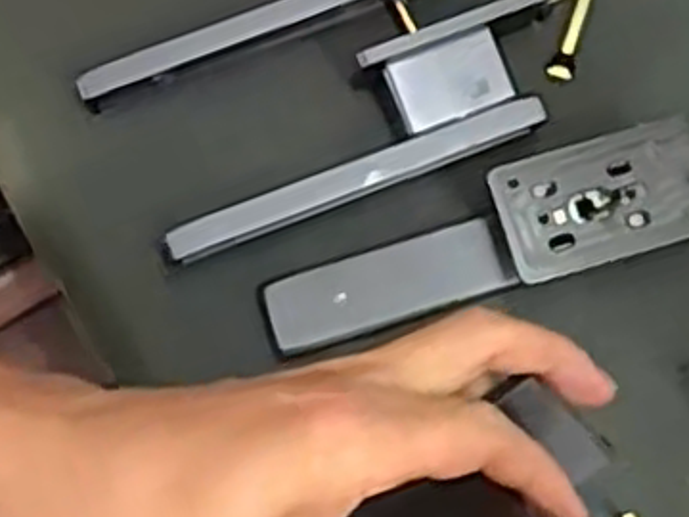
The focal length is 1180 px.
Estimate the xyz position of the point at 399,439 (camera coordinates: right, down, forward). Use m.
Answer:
(0.016, 0.049, 0.334)

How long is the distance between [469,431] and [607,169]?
166mm

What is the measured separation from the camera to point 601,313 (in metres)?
0.49

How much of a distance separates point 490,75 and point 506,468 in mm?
192

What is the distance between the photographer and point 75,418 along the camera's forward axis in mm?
349

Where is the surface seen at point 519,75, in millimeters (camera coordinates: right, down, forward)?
(79, -82, 519)

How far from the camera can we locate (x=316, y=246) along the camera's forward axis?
0.51 m

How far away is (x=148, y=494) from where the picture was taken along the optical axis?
1.088ft

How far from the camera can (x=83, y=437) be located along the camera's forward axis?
346mm

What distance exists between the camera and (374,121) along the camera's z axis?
527mm

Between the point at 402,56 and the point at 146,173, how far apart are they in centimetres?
12.9

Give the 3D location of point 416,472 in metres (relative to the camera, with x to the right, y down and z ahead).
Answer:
(0.020, 0.058, 0.336)

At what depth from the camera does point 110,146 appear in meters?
0.54

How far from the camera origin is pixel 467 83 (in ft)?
1.60

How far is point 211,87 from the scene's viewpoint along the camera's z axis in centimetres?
53.9

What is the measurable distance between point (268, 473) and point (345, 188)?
0.597ft
